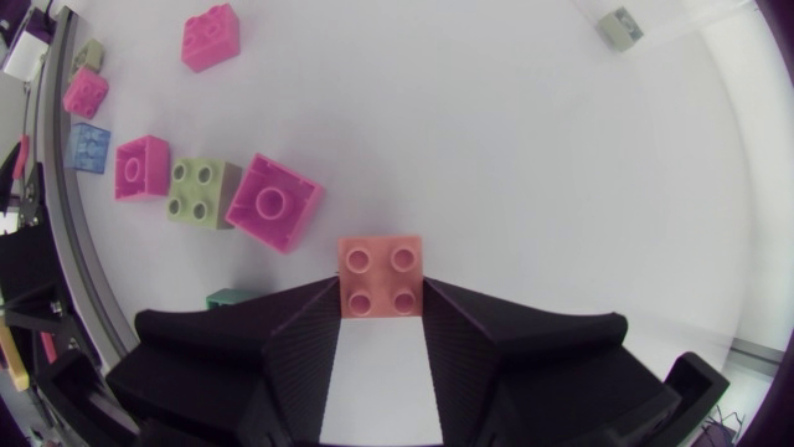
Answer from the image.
How much distance separates the camera from the orange brick @ <381, 276>? Answer: I'd estimate 3.9 inches.
depth of the pale green brick @ <204, 193> Answer: The camera is 4.2 inches from the pale green brick @ <204, 193>.
I'm about to grab the orange brick @ <381, 276>. How wide is it? Answer: About 1.2 inches.
How far away does the pink brick @ <274, 203> sit from the point where this was shot? Answer: It's roughly 4.4 inches from the lens.
